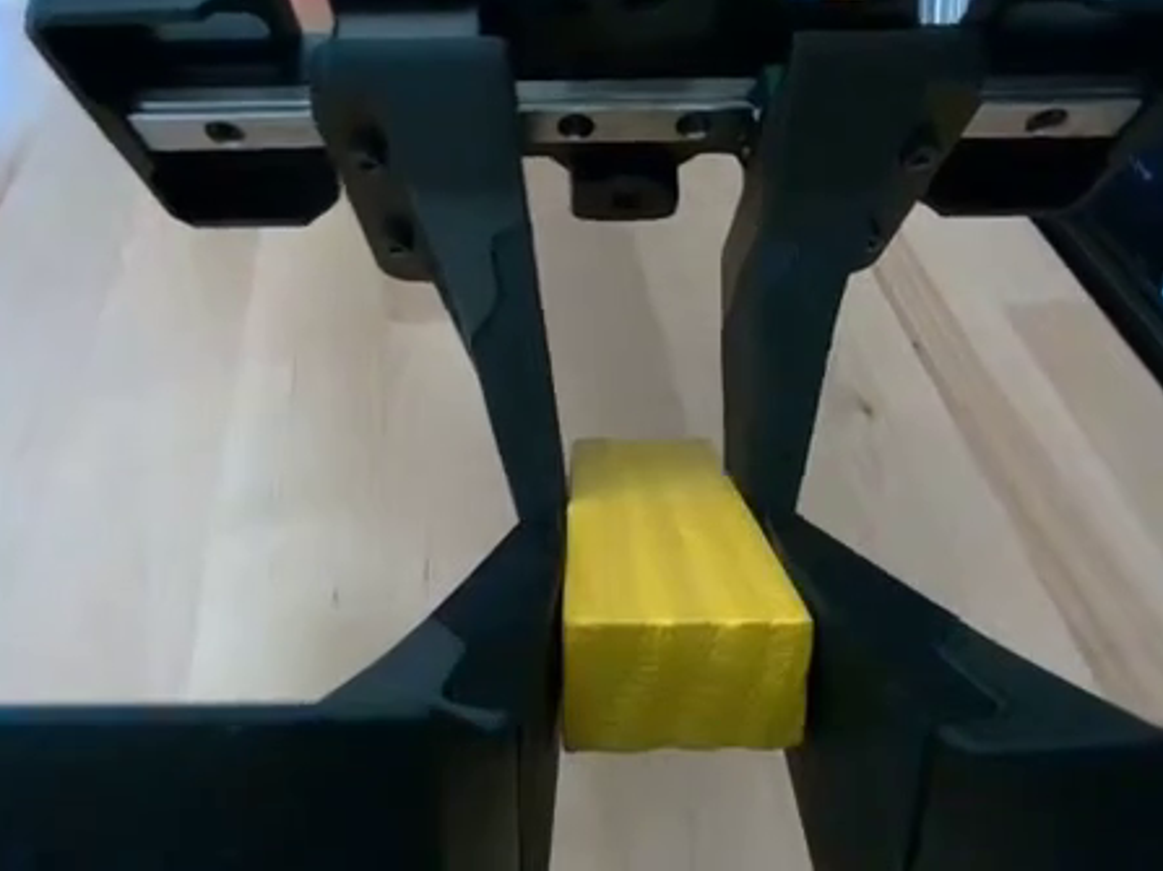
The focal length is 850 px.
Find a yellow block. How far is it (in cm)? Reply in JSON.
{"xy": [690, 627], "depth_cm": 7.5}
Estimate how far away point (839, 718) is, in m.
0.07
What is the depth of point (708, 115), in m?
0.14
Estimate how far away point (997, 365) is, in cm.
29.8
